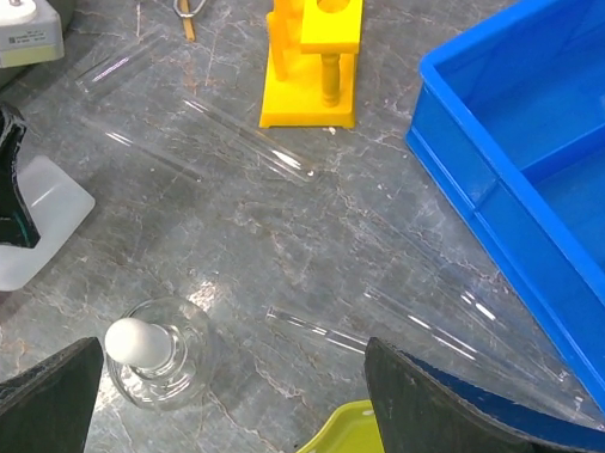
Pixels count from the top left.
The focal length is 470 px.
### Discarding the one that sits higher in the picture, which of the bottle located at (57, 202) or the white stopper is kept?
the white stopper

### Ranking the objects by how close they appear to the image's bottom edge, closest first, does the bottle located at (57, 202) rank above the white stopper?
no

